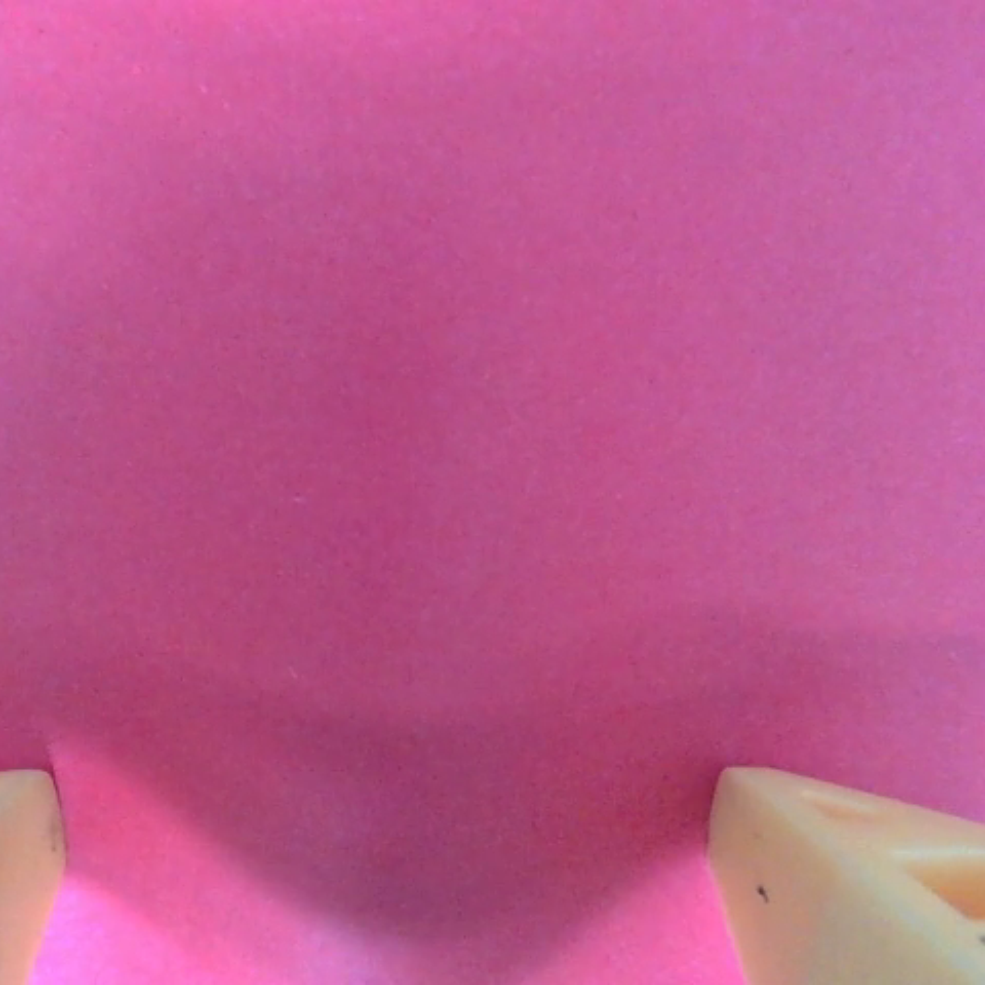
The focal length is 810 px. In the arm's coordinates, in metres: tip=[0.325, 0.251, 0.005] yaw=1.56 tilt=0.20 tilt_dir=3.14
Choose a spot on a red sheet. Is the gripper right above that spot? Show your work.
Red sheet: pixel (384, 436)
Spot straight below the gripper: (387, 806)
Error right in the picture ~ 0.000 m
Error up in the picture ~ 0.044 m
Picture right, in the arm's axes = (cos(yaw), sin(yaw)) = (cos(1.56), sin(1.56)) = (0.011, 1.000)
Picture up, in the arm's axes = (-sin(yaw), cos(yaw)) = (-1.000, 0.011)
Move = error right * picture right + error up * picture up = 0.000 * (0.011, 1.000) + 0.044 * (-1.000, 0.011) = (-0.044, 0.000) m
New position = tip + move = (0.325, 0.251) + (-0.044, 0.000) = (0.281, 0.251) m
Distance to move = sqrt((-0.044)**2 + 0.000**2) = 0.044 m
Lined up (within 0.02 m)? 0.044 >= 0.02, so no
